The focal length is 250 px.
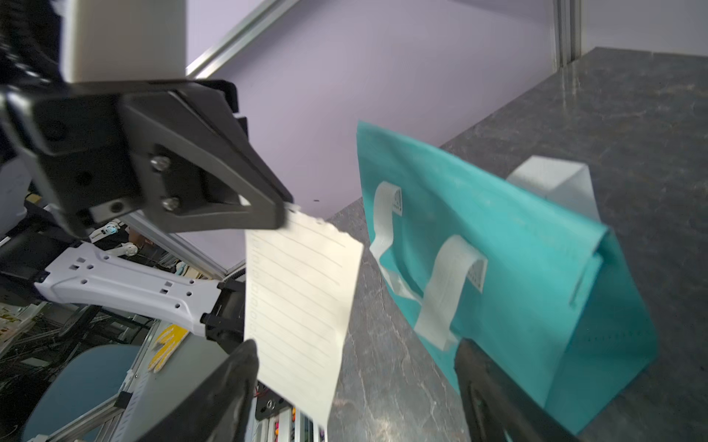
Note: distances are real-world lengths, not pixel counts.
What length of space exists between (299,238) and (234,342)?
32.5 centimetres

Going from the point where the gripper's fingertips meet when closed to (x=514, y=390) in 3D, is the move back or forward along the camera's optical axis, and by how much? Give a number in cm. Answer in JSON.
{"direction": "back", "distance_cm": 2.6}

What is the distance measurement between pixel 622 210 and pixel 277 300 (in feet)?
1.31

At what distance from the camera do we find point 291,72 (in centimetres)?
48.5

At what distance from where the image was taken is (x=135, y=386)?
616mm

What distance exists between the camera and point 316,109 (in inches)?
20.72

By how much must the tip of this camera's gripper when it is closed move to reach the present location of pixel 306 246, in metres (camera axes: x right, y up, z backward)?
(-0.023, 0.037, -0.017)

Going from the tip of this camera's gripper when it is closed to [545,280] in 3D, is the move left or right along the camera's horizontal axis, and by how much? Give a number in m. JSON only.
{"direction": "right", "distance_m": 0.075}

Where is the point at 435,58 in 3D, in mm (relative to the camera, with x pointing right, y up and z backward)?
(164, 301, -512)

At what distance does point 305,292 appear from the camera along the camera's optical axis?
0.12 m

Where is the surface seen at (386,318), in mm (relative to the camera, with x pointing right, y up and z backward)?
(47, -145, -376)

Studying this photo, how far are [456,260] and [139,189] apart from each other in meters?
0.16

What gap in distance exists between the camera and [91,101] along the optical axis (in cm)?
9.5

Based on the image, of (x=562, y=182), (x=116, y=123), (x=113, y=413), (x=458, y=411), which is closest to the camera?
(x=116, y=123)

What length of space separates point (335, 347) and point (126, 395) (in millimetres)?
791

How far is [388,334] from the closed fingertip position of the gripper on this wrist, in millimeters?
289

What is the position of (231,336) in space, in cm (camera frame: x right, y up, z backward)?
(-17.7, -16.2, -35.4)

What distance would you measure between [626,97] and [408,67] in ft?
1.18

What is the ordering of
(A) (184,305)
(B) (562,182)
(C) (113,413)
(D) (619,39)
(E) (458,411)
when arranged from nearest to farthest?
(B) (562,182) < (E) (458,411) < (A) (184,305) < (D) (619,39) < (C) (113,413)

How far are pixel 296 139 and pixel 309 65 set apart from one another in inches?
5.54

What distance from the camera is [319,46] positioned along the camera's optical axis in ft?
1.54

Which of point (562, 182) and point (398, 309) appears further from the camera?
point (398, 309)

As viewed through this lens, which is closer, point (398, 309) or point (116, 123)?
point (116, 123)

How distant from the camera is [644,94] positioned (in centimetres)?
37.5

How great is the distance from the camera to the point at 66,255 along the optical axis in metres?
0.32

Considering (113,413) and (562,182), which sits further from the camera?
(113,413)

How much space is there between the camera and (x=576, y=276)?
0.09 metres
